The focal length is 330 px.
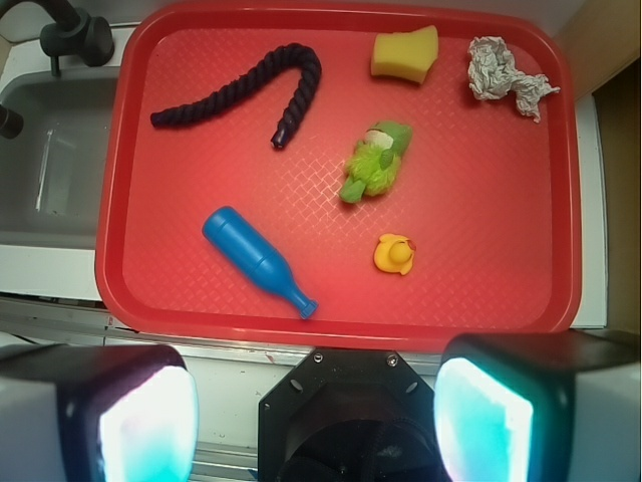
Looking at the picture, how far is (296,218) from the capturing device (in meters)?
0.288

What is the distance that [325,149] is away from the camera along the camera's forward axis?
0.292m

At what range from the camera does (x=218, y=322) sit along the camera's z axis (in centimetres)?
27.6

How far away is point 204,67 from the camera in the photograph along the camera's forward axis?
0.305 meters

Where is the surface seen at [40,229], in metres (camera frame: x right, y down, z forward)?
(-0.256, -0.016, 0.303)

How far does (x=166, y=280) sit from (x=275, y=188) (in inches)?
4.96

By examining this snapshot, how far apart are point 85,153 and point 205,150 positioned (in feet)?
0.406

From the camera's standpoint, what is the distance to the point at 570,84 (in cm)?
28.0

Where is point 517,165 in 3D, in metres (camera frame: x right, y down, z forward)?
(0.189, -0.072, 0.285)

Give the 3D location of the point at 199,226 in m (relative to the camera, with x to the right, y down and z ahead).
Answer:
(-0.093, -0.017, 0.291)

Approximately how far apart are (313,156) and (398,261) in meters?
0.117

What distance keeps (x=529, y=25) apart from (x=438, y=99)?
115 millimetres

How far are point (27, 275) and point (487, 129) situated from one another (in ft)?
1.478

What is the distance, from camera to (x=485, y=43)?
27.3cm

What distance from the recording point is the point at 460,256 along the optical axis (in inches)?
11.01

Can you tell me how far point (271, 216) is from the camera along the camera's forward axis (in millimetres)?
289

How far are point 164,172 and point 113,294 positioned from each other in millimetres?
116

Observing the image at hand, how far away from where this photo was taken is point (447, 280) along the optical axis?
27.8cm
